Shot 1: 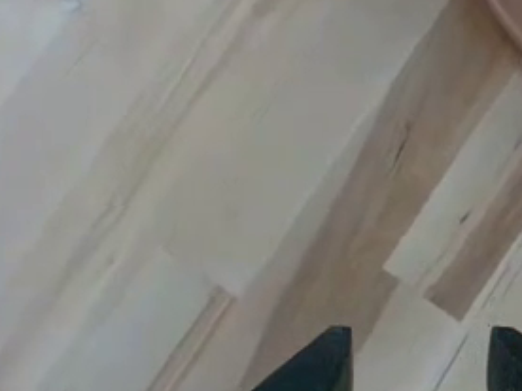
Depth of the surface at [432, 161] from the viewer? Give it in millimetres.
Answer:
275 millimetres
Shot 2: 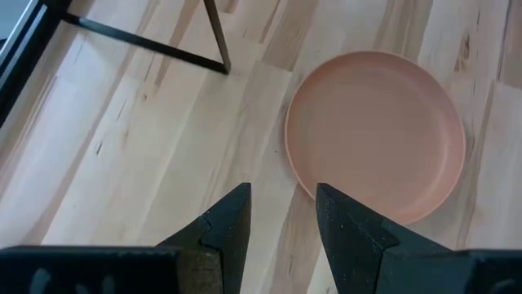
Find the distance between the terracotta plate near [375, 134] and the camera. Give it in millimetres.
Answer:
292 millimetres
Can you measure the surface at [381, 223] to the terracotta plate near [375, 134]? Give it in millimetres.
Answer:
243 millimetres
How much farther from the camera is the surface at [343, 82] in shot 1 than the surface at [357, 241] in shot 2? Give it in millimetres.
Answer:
212 millimetres
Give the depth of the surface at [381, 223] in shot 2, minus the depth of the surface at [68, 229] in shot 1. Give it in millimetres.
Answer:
-218 millimetres
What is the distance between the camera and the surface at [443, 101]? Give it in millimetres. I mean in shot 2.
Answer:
295 millimetres
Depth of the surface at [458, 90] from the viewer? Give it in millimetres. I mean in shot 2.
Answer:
304 millimetres
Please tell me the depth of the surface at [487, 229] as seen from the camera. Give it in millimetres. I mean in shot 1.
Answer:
269 millimetres
